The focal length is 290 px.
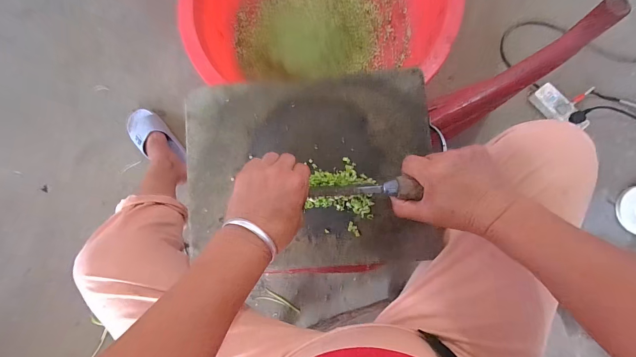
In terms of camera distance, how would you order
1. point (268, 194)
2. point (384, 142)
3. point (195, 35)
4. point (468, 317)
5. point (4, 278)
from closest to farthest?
point (268, 194)
point (468, 317)
point (384, 142)
point (195, 35)
point (4, 278)

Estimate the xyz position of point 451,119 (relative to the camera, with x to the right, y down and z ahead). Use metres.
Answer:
(0.204, -0.089, 0.447)

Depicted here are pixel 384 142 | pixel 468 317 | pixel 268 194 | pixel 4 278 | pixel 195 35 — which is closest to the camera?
pixel 268 194

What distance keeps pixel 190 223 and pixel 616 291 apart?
46.8 cm

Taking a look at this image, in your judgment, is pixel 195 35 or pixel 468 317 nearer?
pixel 468 317

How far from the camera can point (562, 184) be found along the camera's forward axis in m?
0.33

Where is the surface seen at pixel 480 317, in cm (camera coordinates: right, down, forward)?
(18.6, 16.0, 33.6)

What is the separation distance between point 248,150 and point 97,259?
0.891 feet

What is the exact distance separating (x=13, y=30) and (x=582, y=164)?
1.77 m

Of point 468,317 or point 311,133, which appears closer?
point 468,317

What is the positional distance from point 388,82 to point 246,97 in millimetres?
212

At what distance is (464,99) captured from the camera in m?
0.45

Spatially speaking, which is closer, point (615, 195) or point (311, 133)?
point (311, 133)

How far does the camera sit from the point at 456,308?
0.35 metres

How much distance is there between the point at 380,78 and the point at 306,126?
0.424 feet

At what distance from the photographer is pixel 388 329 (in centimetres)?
36.6

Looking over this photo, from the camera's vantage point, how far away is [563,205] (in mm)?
330

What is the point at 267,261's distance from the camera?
0.954 feet

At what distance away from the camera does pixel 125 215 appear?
51.7 centimetres

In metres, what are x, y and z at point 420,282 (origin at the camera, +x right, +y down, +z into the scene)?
(0.143, 0.145, 0.409)

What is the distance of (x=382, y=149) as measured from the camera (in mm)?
423

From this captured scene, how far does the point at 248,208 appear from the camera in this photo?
0.30 metres

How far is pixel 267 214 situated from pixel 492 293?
0.27 m
